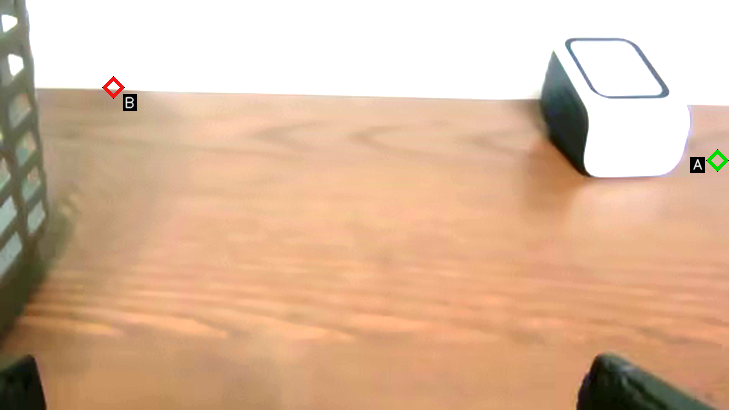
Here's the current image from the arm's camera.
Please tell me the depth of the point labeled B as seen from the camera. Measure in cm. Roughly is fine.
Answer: 57
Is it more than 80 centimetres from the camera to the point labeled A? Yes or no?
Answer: No.
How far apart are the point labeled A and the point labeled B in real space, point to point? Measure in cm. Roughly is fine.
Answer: 59
